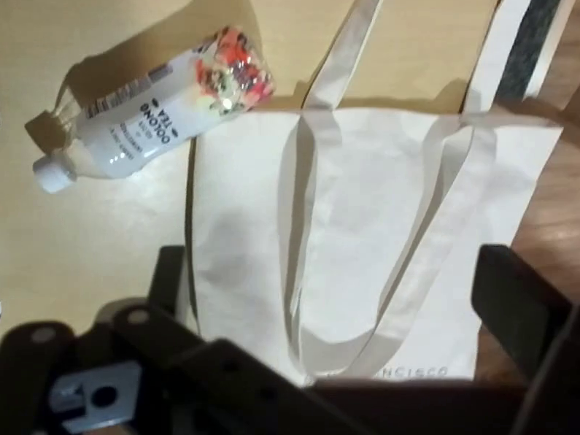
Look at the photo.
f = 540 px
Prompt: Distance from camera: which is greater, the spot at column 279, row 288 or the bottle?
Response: the spot at column 279, row 288

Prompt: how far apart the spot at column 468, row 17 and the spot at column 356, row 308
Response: about 31.4 centimeters

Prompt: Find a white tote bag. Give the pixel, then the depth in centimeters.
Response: column 239, row 219, 53.6 centimeters

